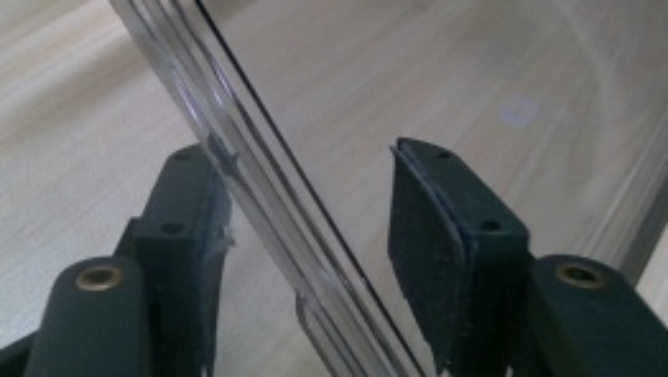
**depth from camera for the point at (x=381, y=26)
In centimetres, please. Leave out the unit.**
20.3

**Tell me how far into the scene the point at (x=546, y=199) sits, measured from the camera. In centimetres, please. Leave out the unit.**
19.1

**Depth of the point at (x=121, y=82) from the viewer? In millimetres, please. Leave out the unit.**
155

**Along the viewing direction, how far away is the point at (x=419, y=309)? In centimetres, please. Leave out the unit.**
9.5

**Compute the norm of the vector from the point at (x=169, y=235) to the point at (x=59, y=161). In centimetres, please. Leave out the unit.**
8.4

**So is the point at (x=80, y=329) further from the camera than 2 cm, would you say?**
yes

